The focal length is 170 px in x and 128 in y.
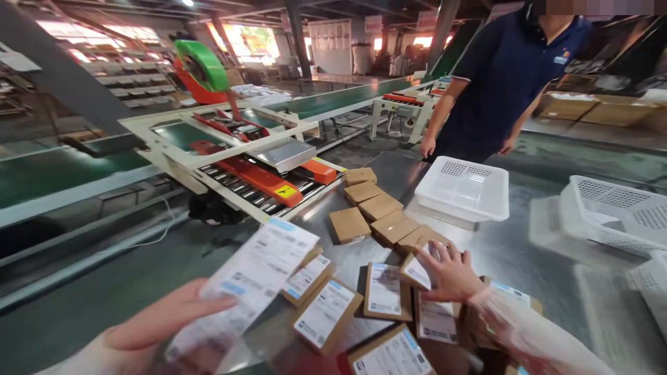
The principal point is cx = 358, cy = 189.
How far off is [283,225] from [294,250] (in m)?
0.050

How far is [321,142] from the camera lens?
119.46 inches

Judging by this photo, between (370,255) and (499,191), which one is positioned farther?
(499,191)

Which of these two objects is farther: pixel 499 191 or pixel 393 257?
pixel 499 191

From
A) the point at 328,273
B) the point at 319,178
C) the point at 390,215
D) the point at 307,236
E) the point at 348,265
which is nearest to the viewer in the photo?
the point at 307,236

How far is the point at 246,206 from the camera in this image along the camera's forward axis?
28.02 inches

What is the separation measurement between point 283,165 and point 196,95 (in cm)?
242.0

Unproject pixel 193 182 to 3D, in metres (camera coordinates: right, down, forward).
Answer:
(-0.717, -0.039, 0.720)

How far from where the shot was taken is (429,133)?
3.017 feet

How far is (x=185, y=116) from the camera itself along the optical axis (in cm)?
75.8

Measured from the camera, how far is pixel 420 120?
6.286 feet

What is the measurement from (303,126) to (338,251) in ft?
2.398

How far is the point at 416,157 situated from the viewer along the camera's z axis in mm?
1716

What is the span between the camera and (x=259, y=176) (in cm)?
74.4

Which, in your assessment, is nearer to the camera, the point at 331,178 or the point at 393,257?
the point at 393,257

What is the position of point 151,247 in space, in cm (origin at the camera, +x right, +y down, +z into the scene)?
(-149.7, 56.0, 119.6)

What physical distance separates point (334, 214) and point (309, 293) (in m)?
0.297

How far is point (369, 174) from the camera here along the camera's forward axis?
0.805 m

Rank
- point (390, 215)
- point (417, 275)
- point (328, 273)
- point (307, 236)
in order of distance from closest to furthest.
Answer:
point (307, 236) < point (417, 275) < point (328, 273) < point (390, 215)

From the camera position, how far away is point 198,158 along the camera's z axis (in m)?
0.545

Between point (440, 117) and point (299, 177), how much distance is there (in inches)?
33.87

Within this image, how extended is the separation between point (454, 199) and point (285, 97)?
2.759 meters

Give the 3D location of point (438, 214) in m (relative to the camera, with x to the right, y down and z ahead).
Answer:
(0.333, 0.139, 0.682)
